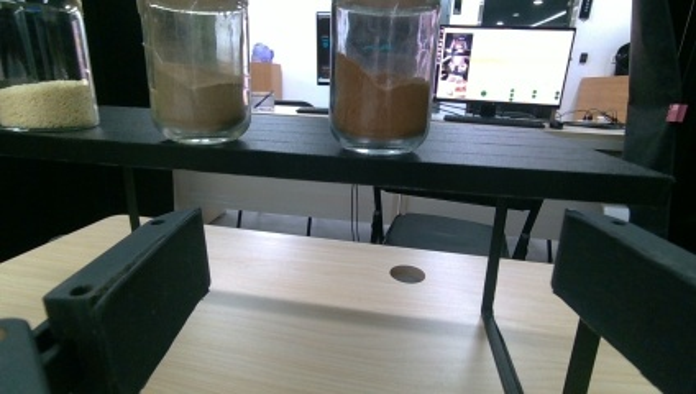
Query: How far does the camera sit from pixel column 524, row 58, in inches? Tell me briefly.
Result: Somewhere near 63.6 in.
Query: Find out if pixel column 153, row 360 is farther than 5 in from the camera
(yes/no)
Result: No
Query: Which is further into the scene, pixel column 265, row 128 or pixel column 588, row 54? Tell me briefly.
Result: pixel column 588, row 54
Query: Estimate depth: pixel column 137, row 82. Use inches. Tell me briefly.
Result: Estimated at 52.7 in.
Query: What depth does the camera see pixel column 166, row 137 at, in inches? Tell me briefly.
Result: 8.5 in or so.
Query: what depth is pixel column 265, row 276 at
Use inches. Tell me briefly.
Result: About 19.0 in.
Query: Distance from pixel column 166, row 137 to pixel column 137, row 82, in inches? Answer in a sentence.
Result: That's roughly 54.0 in.
